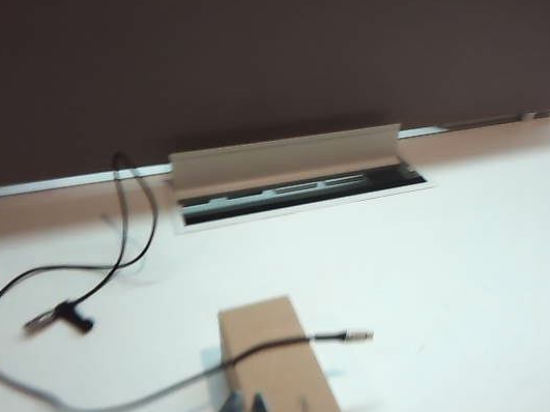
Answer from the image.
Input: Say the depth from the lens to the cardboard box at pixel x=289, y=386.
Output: 13.8 inches
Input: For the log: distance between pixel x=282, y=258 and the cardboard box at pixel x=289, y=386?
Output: 9.3 inches
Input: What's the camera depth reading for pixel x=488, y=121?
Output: 35.5 inches
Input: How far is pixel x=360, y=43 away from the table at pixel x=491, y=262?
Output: 14.2 inches
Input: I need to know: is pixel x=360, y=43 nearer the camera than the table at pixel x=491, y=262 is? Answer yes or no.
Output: no
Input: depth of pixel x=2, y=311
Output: 19.8 inches
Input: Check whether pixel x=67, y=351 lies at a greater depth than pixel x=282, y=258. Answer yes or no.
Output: no
